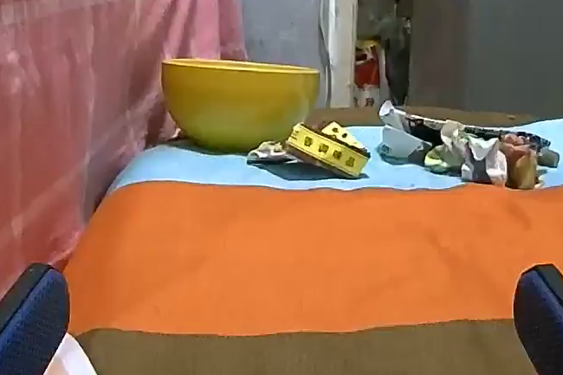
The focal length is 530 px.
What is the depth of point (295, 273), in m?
0.241
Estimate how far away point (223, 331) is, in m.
0.201
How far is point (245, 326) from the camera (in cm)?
20.4
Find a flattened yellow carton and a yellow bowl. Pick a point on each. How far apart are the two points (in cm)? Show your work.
Flattened yellow carton: pixel (327, 150), depth ≈ 36.7 cm
Yellow bowl: pixel (241, 100), depth ≈ 40.7 cm
Offset across the image ≈ 7.2 cm
Depth offset = 40.7 - 36.7 = 4.0 cm
Distance = √(offset across the image² + depth offset²) = √(7.2² + 4.0²) = 8.2 cm
